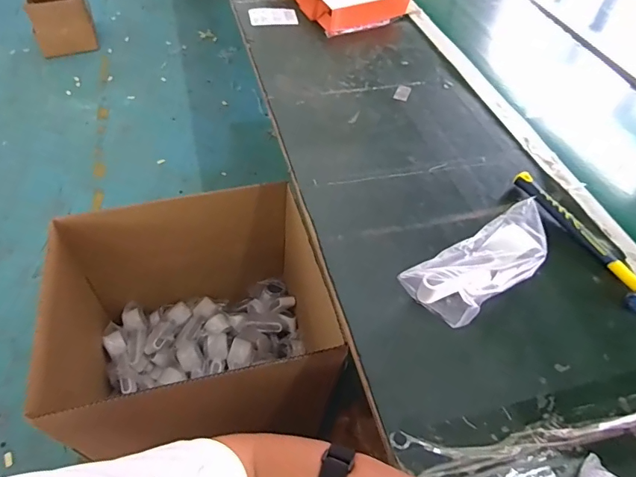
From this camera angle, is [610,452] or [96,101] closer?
[610,452]

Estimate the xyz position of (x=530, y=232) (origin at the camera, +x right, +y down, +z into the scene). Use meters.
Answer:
(0.265, -0.008, 0.563)

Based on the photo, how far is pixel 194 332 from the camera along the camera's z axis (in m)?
1.014

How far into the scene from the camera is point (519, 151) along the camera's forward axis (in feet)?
2.468

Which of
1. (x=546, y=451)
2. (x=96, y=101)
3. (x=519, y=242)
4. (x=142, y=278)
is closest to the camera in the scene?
(x=546, y=451)

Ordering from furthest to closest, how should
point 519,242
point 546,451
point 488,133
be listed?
1. point 488,133
2. point 519,242
3. point 546,451

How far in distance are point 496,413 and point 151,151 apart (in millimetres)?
1745

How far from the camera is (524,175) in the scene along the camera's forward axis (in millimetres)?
688

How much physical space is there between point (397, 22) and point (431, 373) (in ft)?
2.793

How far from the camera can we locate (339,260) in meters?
0.587

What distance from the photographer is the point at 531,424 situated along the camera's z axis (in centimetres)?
48.1

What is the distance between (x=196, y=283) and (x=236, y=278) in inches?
4.03

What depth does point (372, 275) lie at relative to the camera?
22.78 inches

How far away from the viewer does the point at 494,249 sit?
0.551 m

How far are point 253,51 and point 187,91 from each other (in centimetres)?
128.0

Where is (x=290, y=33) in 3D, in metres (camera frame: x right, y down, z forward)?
(-0.064, -0.466, 0.957)

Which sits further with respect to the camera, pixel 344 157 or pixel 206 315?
pixel 206 315

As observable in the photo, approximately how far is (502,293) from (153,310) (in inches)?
33.09

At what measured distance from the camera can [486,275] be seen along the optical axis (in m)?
0.533

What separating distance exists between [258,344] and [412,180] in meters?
0.555

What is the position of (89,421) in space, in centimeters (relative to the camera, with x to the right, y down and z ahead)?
(-31.6, 25.3, 56.1)

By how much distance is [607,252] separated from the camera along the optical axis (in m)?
0.610
